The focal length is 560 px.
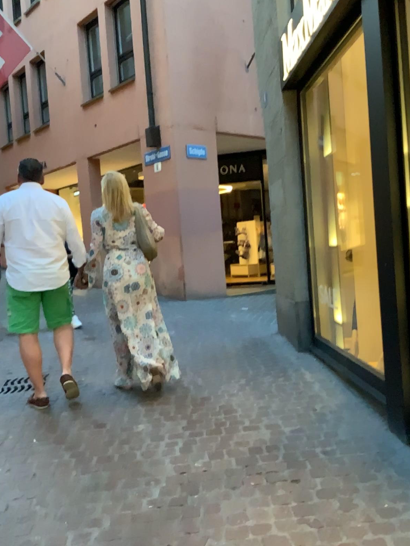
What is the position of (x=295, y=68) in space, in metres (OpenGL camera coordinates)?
(0.70, 1.59, -4.30)

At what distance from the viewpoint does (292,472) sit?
276 centimetres

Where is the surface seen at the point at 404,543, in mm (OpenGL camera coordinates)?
(751, -1017, -2127)

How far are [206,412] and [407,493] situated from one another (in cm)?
151

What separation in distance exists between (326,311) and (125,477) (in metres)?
2.38

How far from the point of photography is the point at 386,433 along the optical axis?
3116 millimetres

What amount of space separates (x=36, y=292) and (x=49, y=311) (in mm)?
172

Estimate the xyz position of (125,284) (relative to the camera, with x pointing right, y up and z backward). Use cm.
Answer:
(-59, -9, -413)

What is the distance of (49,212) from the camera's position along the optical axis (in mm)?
3903

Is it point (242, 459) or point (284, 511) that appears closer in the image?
point (284, 511)

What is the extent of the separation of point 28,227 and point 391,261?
2390 mm

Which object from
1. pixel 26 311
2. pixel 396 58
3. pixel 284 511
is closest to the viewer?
pixel 284 511

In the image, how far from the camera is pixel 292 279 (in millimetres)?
4982

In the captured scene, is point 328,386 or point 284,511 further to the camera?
point 328,386

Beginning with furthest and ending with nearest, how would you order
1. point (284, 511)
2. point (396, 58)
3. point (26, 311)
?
1. point (26, 311)
2. point (396, 58)
3. point (284, 511)

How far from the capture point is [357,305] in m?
3.69

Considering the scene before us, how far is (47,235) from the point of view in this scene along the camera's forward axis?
12.7 feet

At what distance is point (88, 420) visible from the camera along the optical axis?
12.1 feet

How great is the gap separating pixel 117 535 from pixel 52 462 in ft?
2.92

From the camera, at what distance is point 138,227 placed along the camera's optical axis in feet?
13.7

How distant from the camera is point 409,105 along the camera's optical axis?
2.93 meters

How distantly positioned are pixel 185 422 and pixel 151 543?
50.1 inches
